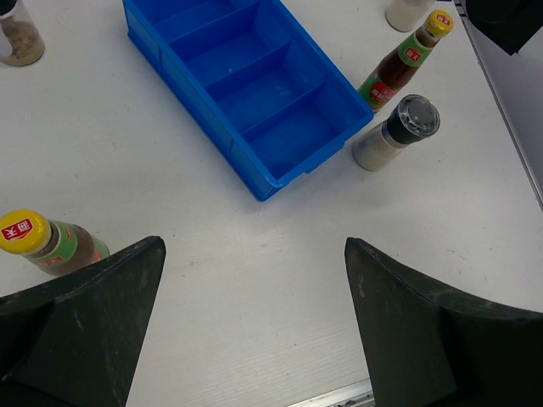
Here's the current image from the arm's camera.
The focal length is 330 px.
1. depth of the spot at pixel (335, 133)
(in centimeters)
approximately 54.8 centimetres
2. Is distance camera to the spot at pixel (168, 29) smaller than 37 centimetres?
nope
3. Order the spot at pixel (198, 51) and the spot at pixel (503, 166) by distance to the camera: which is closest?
the spot at pixel (198, 51)
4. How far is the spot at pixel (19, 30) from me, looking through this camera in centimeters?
approximately 42.1 centimetres
